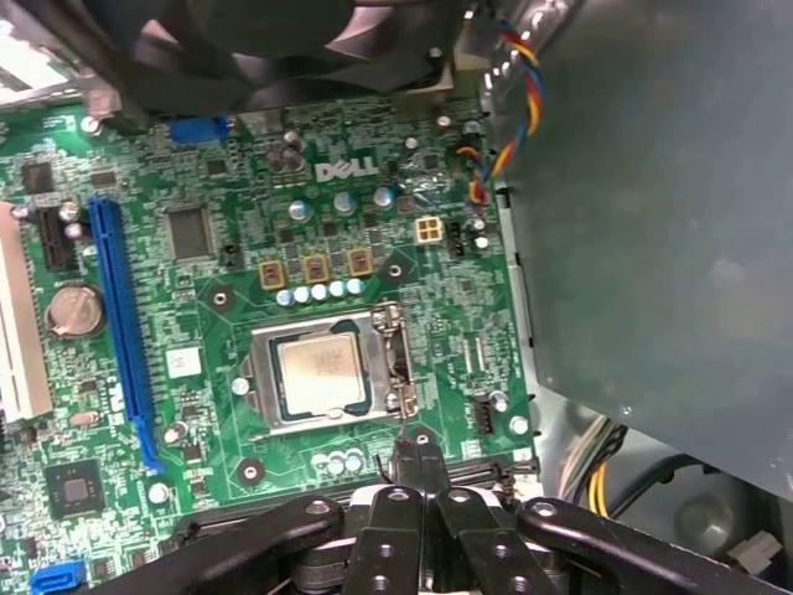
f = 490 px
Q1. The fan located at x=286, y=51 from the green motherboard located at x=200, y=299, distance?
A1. 11.6 centimeters

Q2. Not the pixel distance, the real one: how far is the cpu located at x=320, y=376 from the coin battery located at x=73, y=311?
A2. 10.3 centimeters

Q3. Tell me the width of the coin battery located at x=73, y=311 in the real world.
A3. 2.3 centimeters

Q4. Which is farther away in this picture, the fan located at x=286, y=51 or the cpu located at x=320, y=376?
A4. the cpu

